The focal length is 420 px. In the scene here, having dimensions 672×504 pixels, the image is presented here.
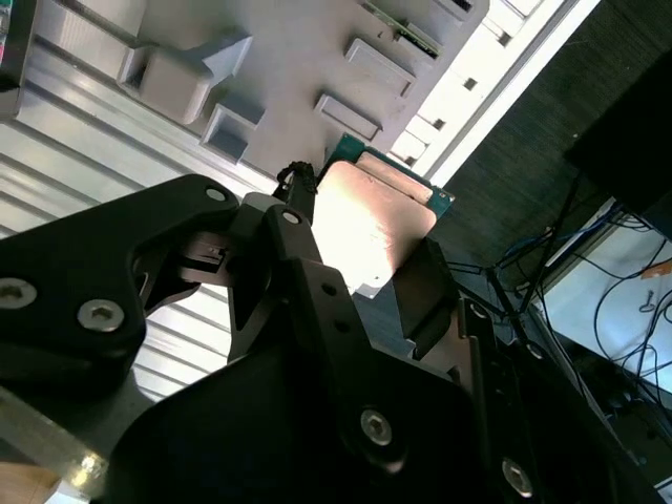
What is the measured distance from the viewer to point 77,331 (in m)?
0.06

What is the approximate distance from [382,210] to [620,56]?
4.211ft

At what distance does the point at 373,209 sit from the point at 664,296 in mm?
1620

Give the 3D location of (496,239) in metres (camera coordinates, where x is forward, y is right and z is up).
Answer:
(1.399, 0.544, 0.030)

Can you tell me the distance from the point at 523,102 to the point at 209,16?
1.07 meters

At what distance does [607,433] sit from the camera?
0.09 metres

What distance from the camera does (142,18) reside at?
0.31 meters

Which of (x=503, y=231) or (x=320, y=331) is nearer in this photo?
(x=320, y=331)

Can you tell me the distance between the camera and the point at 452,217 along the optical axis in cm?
135.4

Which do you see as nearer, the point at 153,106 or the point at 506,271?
the point at 153,106

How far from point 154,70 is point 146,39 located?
0.15 metres

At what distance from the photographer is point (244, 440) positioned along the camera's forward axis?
2.42 inches

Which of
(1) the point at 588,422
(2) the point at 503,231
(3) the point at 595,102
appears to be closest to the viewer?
(1) the point at 588,422

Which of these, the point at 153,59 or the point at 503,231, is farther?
the point at 503,231

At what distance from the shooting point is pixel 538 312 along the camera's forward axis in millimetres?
1186

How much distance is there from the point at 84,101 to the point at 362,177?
322 millimetres

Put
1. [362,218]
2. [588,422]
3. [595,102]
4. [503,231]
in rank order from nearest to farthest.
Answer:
[588,422], [362,218], [595,102], [503,231]

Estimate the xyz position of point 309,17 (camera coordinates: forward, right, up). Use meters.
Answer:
(0.309, -0.019, 0.173)

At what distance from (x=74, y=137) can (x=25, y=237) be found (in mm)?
358

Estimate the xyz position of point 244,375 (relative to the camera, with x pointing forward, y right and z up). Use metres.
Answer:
(0.071, -0.016, -0.022)

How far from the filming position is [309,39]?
1.039 ft

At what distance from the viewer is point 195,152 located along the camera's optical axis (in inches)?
14.67

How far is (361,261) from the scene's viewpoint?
15.8 centimetres
